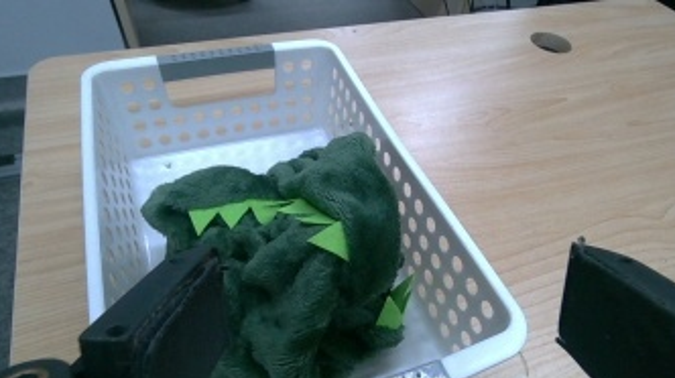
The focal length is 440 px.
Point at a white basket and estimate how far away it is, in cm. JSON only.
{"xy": [155, 137], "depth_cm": 32.5}
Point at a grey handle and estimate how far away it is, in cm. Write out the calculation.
Location: (222, 61)
Opposite edges: (160, 69), (273, 56)
Apparent size = sqrt((273 - 160)^2 + (69 - 56)^2) = 114 px
Real size: about 7.7 cm
Depth = focal length * real size / apparent size = 440 * 7.7 / 114 = 29.7 cm
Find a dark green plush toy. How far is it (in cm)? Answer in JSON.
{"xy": [308, 289], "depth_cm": 17.5}
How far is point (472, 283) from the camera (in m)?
0.217
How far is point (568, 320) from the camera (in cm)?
9.5
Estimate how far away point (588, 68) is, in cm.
48.8
